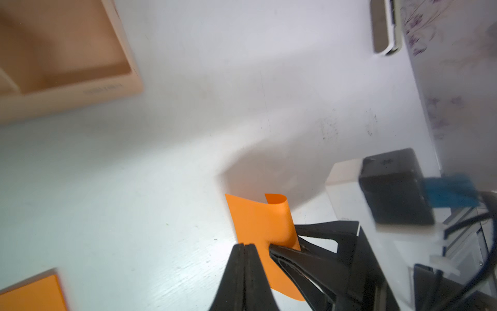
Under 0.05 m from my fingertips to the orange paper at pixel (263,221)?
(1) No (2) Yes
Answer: (1)
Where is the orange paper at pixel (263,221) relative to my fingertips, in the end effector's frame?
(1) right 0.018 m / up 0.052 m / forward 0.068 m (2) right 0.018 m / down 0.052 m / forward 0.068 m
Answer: (2)
